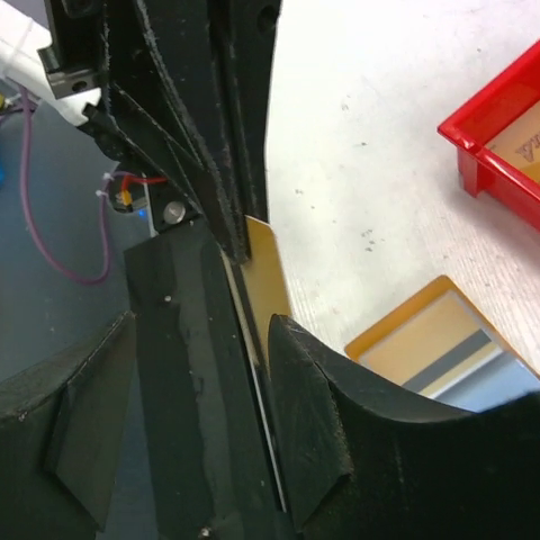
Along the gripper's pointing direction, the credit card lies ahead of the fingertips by 23.5 centimetres.
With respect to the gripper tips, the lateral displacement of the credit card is 27.6 centimetres to the right.
